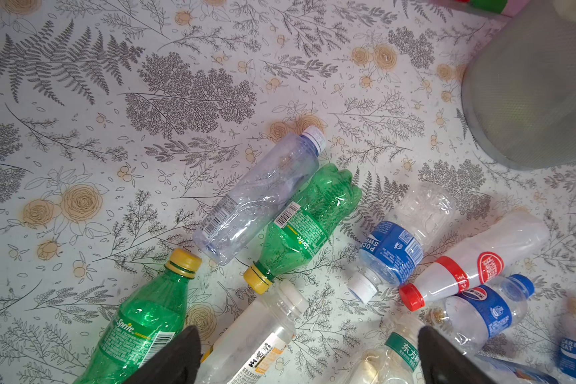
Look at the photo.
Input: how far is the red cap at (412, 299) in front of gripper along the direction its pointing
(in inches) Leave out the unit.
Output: 5.8
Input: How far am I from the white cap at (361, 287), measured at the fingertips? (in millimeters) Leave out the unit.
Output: 179
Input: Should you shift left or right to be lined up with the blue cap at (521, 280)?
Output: right
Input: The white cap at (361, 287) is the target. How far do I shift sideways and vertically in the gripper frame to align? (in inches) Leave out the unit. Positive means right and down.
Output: (2.4, 4.0)
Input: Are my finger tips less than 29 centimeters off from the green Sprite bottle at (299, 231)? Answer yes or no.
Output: Yes.
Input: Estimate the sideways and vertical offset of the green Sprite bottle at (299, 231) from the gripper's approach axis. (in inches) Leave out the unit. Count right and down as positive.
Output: (-0.4, 1.4)
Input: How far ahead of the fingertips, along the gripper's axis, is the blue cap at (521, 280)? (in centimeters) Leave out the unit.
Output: 17.4
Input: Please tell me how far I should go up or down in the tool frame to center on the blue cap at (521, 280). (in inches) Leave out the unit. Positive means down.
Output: 5.2
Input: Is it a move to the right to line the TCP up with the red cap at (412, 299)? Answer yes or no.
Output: Yes.
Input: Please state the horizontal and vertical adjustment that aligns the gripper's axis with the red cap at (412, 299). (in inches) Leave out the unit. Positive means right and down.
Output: (5.3, 5.4)
